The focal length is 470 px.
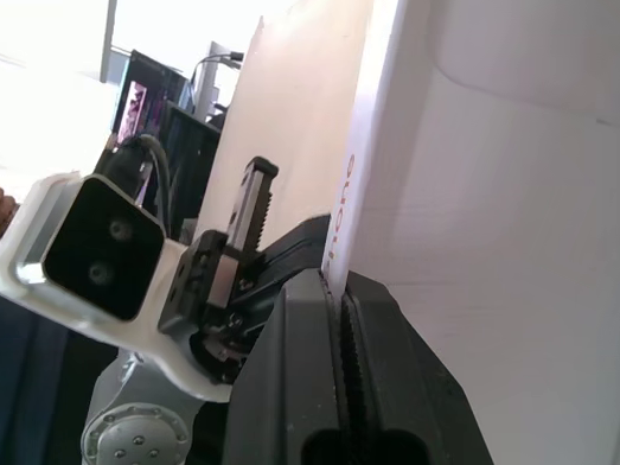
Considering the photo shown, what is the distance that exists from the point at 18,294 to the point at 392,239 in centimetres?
11.5

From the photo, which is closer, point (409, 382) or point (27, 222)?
point (409, 382)

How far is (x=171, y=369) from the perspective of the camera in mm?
168

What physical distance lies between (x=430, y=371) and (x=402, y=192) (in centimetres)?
5.3

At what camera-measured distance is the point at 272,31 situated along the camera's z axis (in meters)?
0.65

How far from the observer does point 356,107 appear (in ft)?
0.32

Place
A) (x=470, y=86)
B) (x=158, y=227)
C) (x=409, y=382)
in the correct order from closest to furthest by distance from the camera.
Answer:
1. (x=409, y=382)
2. (x=470, y=86)
3. (x=158, y=227)

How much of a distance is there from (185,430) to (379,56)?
0.703 feet

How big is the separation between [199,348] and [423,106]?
112 mm

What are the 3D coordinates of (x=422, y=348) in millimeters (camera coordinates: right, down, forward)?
(17, 17, 70)

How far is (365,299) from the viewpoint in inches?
3.06

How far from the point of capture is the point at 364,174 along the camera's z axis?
87 mm

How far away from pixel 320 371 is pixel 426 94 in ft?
0.24

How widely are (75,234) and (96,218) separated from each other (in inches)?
0.40

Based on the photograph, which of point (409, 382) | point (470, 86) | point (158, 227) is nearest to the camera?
point (409, 382)

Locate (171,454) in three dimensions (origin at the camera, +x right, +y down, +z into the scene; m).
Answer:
(-0.073, 0.117, 0.238)

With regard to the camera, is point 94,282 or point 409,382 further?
point 94,282

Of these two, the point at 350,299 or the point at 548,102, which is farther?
the point at 548,102

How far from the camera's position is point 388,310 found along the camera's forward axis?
76 mm

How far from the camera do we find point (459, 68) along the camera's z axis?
0.11m

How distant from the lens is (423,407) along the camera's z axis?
6.2 cm

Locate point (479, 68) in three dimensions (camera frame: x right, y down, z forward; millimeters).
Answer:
(41, -40, 116)

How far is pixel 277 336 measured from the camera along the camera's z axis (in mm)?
70
